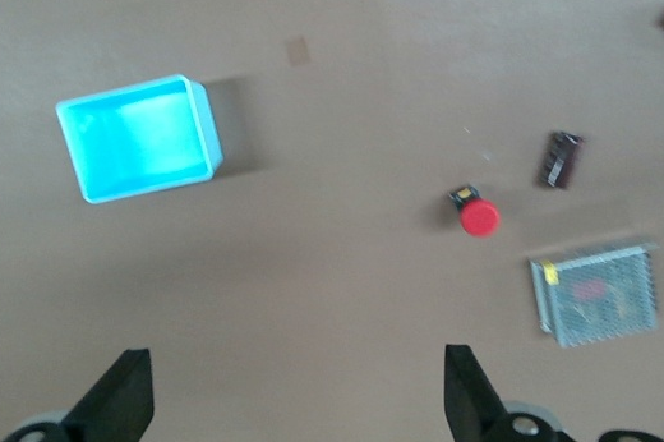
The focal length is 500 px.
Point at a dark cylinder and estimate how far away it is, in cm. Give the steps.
Location: (561, 159)
Edge pixels: (550, 186), (568, 133)
Span in the image = sqrt((568 - 550)^2 + (186 - 133)^2) = 56 px
Real span ≈ 6.1 cm
Distance from the camera = focal length * real span / span in the image = 500 * 6.1 / 56 = 54.5 cm
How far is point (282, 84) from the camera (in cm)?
56.5
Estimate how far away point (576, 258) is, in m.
0.555
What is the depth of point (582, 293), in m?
0.552
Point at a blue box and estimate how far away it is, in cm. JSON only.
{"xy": [139, 138], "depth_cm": 58.5}
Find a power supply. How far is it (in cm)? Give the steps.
Location: (595, 294)
Edge pixels: (587, 248), (605, 338)
Span in the image = sqrt((605 - 587)^2 + (338 - 248)^2) = 92 px
Real span ≈ 10.5 cm
Distance from the camera = focal length * real span / span in the image = 500 * 10.5 / 92 = 57.1 cm
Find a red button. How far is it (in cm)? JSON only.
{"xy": [475, 217], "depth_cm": 50.3}
